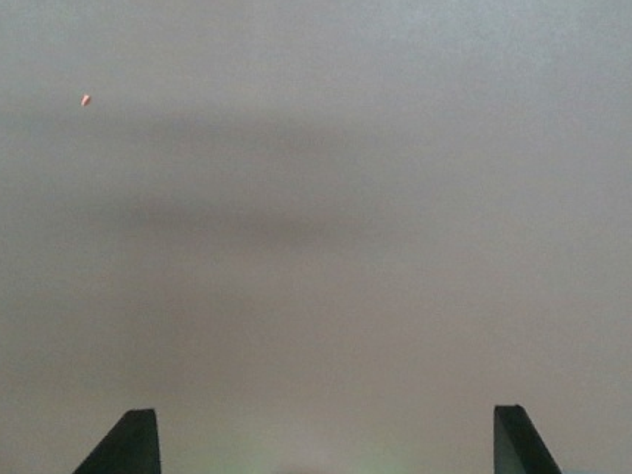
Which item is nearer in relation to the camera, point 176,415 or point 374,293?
point 374,293

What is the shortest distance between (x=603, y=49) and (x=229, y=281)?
0.484 metres

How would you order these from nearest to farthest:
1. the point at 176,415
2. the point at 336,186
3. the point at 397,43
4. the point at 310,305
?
the point at 397,43
the point at 336,186
the point at 310,305
the point at 176,415

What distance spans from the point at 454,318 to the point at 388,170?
19.6 cm

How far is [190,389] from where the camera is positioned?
74.0cm

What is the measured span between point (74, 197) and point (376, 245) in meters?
0.350

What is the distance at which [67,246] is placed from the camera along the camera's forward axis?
69.5 centimetres

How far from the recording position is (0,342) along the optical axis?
29.48 inches

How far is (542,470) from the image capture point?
114mm

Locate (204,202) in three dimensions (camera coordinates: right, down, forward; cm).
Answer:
(-12.5, -4.0, 65.7)

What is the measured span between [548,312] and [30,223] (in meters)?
0.615

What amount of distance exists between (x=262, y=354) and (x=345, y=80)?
34.3 centimetres

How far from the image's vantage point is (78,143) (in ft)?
2.138

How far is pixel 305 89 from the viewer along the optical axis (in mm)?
603

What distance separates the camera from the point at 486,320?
26.15 inches

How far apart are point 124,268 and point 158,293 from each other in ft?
0.161

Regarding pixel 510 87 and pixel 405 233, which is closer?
pixel 510 87

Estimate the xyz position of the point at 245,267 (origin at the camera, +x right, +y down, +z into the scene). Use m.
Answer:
(-0.081, 0.035, 0.677)

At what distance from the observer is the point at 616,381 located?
2.202ft

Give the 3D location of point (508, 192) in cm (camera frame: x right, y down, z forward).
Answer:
(21.3, -5.0, 61.2)

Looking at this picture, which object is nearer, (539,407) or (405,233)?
(405,233)

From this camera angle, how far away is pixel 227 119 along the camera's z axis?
623 mm

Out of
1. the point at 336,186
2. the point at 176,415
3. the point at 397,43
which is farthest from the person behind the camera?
the point at 176,415
